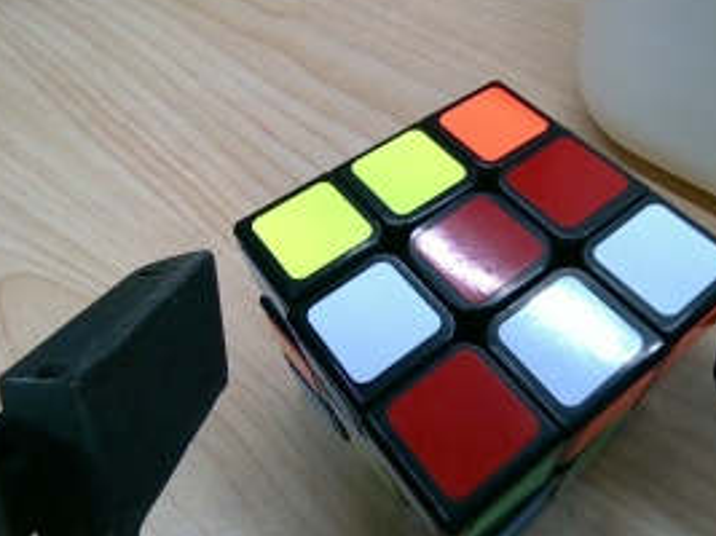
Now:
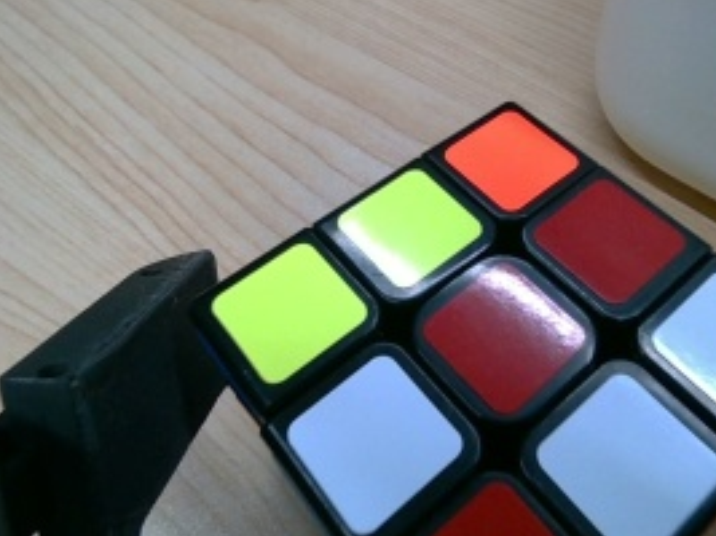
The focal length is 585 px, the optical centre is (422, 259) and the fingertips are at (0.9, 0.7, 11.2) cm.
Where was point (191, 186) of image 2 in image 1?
[223, 173]
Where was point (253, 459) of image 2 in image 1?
[274, 396]
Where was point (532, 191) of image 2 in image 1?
[508, 147]
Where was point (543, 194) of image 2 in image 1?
[516, 149]
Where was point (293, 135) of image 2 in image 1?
[312, 130]
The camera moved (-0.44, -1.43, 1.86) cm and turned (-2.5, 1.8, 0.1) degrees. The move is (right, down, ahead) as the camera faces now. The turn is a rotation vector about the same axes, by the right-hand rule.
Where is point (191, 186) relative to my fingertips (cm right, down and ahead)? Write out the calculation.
Same point in image 1: (223, 173)
Lens distortion: small
With the camera's turn undone = (223, 173) rotated by (2.5, -1.8, -0.1) degrees = (201, 146)
Disparity in y = 146 - 186 = -40 px
Pixels from centre = 146 - 259 = -113 px
Depth = (focal length * move down - pixels from centre * move ahead) / disparity = (585 * (-1.43) - (-113) * 1.86) / (-40) = (-836.55 - (-210.18)) / (-40) = -626.37 / (-40) = 15.7 cm
Right of the camera = (x - centre x) * depth / focal length = (191 - 422) * 15.7 / 585 = -6.2 cm
Down from the camera = (y - centre y) * depth / focal length = (186 - 259) * 15.7 / 585 = -2.0 cm
Offset = (right, down, depth) - fingertips = (-6.2, -2.0, 15.7) - (0.9, 0.7, 11.2) = (-7.1, -2.7, 4.5) cm
Is that point where the fingertips would close? no
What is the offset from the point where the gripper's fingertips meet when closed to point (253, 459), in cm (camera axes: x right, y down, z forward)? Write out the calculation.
Same point in image 1: (274, 396)
Lens distortion: small
With the camera's turn undone = (274, 396) rotated by (2.5, -1.8, -0.1) degrees = (256, 371)
Disparity in y = 371 - 459 = -88 px
Pixels from centre = 371 - 259 = 112 px
Depth = (focal length * move down - pixels from centre * move ahead) / disparity = (585 * (-1.43) - 112 * 1.86) / (-88) = (-836.55 - 208.32) / (-88) = -1044.87 / (-88) = 11.9 cm
Right of the camera = (x - centre x) * depth / focal length = (253 - 422) * 11.9 / 585 = -3.4 cm
Down from the camera = (y - centre y) * depth / focal length = (459 - 259) * 11.9 / 585 = 4.1 cm
Offset = (right, down, depth) - fingertips = (-3.4, 4.1, 11.9) - (0.9, 0.7, 11.2) = (-4.3, 3.4, 0.7) cm
Is that point where the fingertips would close? no
